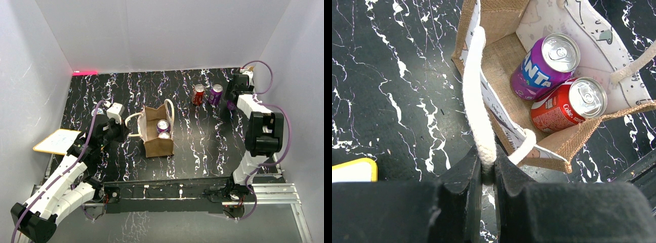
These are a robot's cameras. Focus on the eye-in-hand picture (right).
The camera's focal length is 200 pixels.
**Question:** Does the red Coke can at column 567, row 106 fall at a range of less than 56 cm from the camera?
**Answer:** yes

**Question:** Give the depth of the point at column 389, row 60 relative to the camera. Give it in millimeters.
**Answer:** 317 mm

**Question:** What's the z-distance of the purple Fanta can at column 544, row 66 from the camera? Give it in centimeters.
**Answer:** 24.4 cm

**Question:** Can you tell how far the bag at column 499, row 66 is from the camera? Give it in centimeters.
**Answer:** 35.1 cm

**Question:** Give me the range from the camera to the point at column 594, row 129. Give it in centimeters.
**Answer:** 19.6 cm

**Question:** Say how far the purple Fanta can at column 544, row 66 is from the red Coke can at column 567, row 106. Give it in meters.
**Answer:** 0.057 m

